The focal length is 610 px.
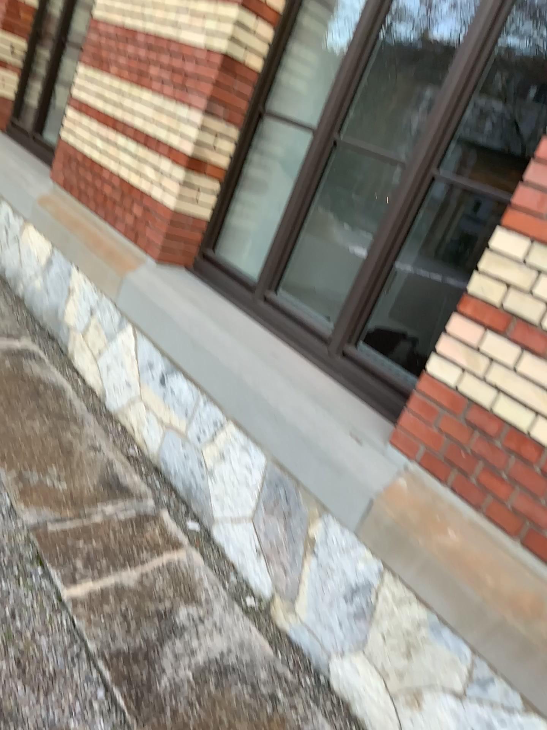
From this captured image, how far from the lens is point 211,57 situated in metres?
2.98

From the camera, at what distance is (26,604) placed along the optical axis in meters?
1.98

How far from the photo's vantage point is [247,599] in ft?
7.72

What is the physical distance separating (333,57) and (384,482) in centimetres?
243

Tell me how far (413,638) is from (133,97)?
10.2ft

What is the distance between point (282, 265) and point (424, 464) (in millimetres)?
1308

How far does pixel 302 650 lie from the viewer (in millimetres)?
2182

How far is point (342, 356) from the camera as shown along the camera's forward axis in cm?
261

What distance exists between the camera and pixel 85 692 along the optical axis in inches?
69.8

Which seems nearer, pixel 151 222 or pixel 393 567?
pixel 393 567

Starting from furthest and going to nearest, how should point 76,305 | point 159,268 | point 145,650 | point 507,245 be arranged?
1. point 76,305
2. point 159,268
3. point 145,650
4. point 507,245

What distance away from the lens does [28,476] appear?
2.52m

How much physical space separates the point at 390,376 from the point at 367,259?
490 mm

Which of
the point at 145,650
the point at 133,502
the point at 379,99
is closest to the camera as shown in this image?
the point at 145,650

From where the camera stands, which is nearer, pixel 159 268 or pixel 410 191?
pixel 410 191

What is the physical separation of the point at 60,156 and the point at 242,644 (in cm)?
344

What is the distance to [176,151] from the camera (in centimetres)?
317

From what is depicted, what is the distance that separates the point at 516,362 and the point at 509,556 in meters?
0.57

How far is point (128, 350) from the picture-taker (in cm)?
321

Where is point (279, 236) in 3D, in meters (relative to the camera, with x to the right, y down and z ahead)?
(0.03, -0.57, 2.86)

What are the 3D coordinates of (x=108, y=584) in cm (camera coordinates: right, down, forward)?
(-59, 81, 216)

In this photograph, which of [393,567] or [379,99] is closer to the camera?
[393,567]

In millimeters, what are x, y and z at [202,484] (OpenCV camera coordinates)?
(-312, 566, 2688)
